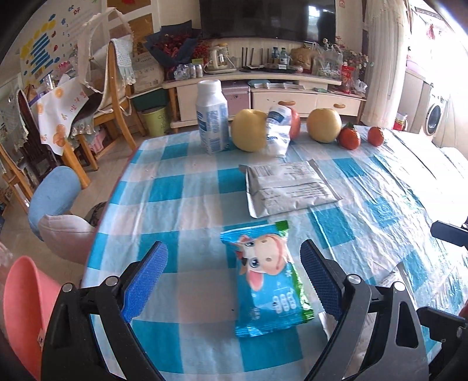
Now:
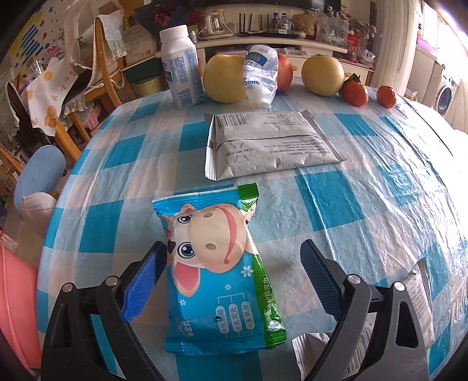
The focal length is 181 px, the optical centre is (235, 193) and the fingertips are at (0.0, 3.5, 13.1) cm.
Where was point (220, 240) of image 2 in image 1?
[273, 255]
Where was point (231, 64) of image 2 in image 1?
[257, 121]
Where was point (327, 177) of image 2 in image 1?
[329, 213]
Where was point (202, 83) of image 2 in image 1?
[229, 133]
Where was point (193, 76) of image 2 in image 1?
[223, 127]
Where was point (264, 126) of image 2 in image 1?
[285, 176]
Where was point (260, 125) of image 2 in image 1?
[282, 176]
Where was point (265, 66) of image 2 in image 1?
[282, 123]
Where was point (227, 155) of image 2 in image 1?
[263, 199]
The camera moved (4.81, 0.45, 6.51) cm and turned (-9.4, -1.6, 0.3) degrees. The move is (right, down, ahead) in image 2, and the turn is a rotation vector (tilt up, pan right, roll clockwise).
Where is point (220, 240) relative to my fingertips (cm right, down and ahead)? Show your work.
Same point in image 1: (273, 255)
Lens distortion: too large to triangulate
Depth by eye ≈ 9.7 cm
Right of the camera = (x - centre x) × depth / focal length = (220 - 235) × 9.7 / 181 = -0.8 cm
Down from the camera = (y - centre y) × depth / focal length = (240 - 193) × 9.7 / 181 = 2.5 cm
Offset = (right, down, depth) - fingertips = (-0.8, 2.5, 9.7) - (0.0, 3.5, 13.1) = (-0.8, -1.0, -3.4) cm
Between the fingers? maybe
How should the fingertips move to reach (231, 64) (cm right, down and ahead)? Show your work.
Same point in image 1: (257, 121)
Lens distortion: too large to triangulate
Depth by eye ≈ 19.6 cm
Right of the camera ≈ -0.5 cm
Down from the camera ≈ -17.2 cm
Offset = (right, down, depth) - fingertips = (-0.5, -17.2, 19.6) - (0.0, 3.5, 13.1) = (-0.5, -20.7, 6.5) cm
Between the fingers? no
